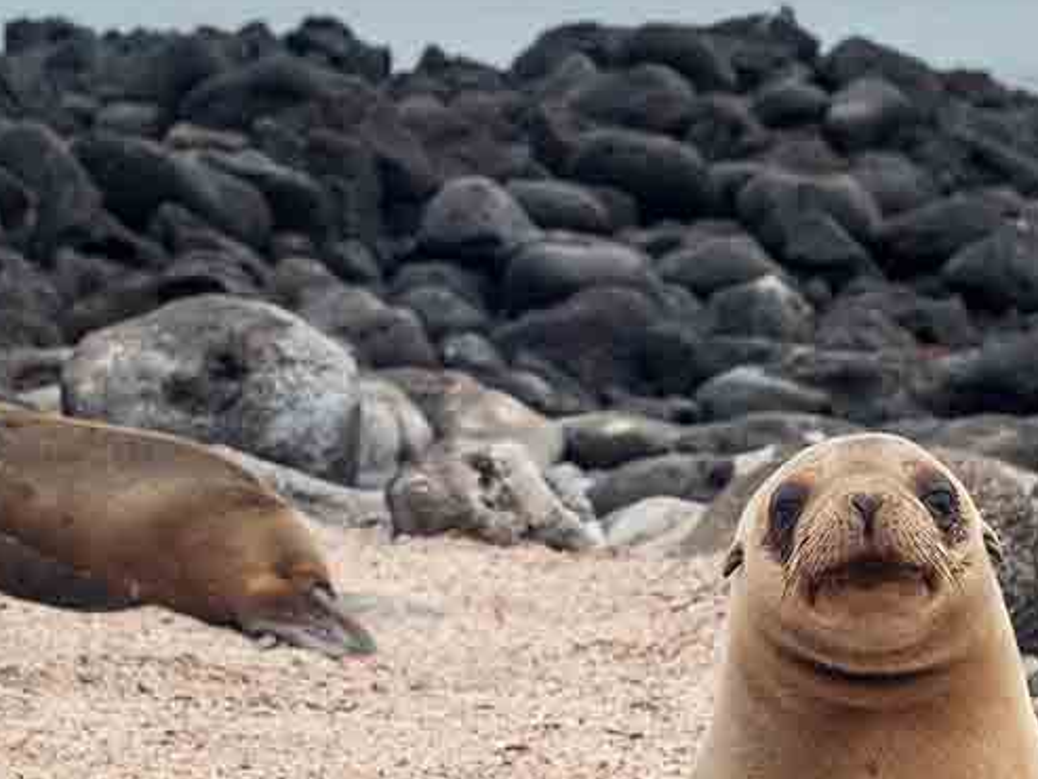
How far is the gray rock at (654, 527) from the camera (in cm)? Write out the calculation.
Opposite edges: (603, 527), (706, 506)
Real span: about 40.0 cm
Span in pixels = sqrt((706 - 603)^2 + (527 - 506)^2) = 105 px
Focal length: about 3010 px
Distance from the camera = focal length * real span / span in pixels = 3010 * 40.0 / 105 = 1146.7 cm
